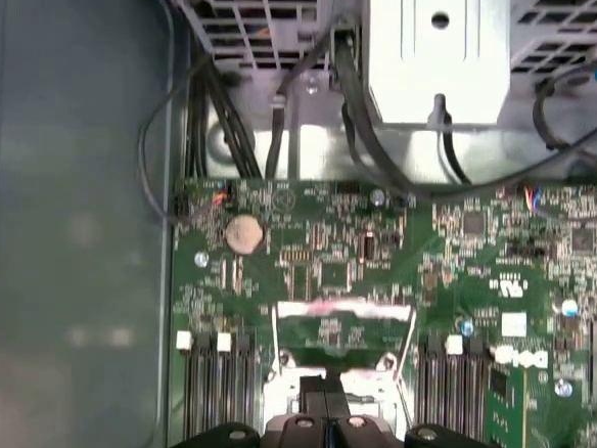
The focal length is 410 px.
What is the distance between the camera and the spot at 191,65 in inches? Answer: The depth is 8.2 inches.
What's the straight distance from the spot at 388,376 over to the green board at 311,241 in inches? Answer: Close to 3.2 inches.
